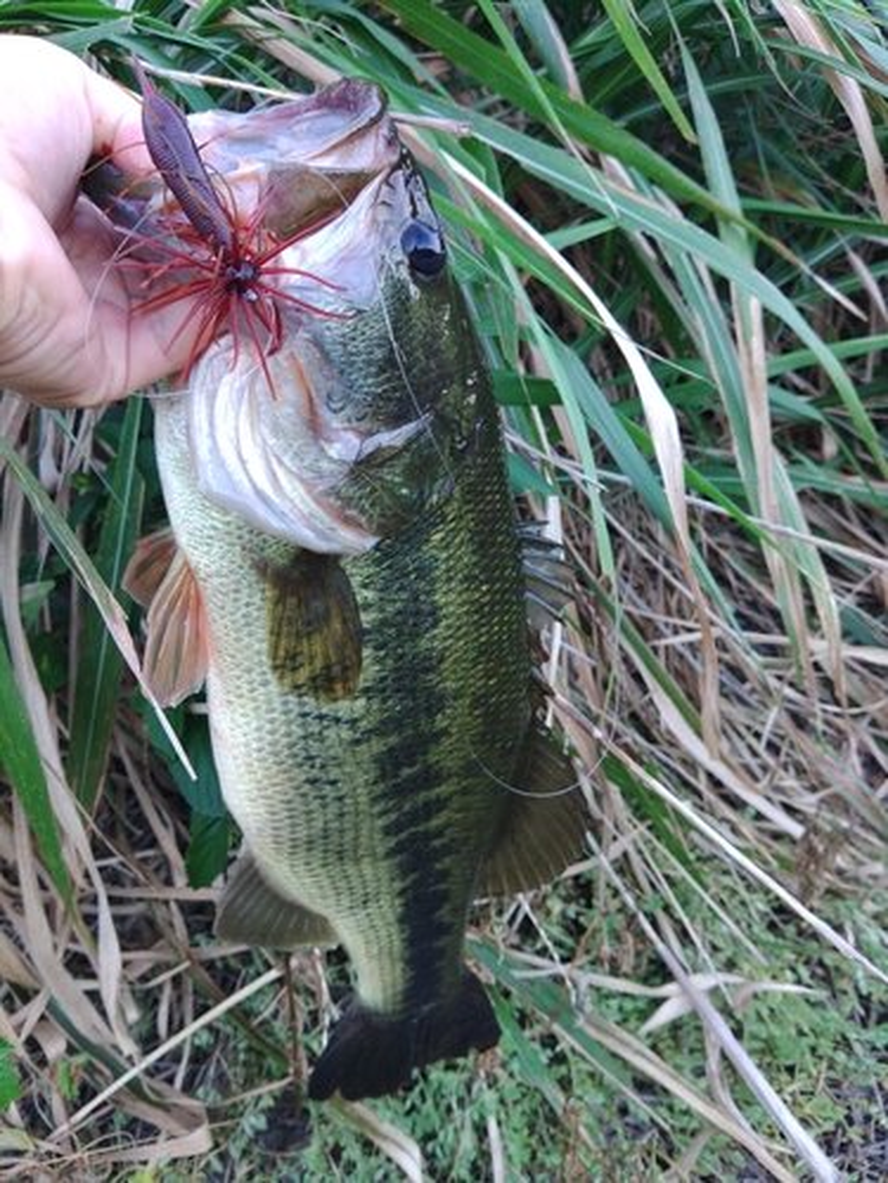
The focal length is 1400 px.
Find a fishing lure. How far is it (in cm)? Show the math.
Pixel: (216, 247)
Edge pixels: (133, 57), (273, 391)
Apparent size = √((273 − 133)² + (391 − 57)²) = 362 px
Actual size ≈ 11.0 cm
Depth = focal length × actual size / apparent size = 1400 × 11.0 / 362 = 42.5 cm
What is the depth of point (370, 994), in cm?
60.8
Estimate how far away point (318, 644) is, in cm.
49.1
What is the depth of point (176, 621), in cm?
50.8
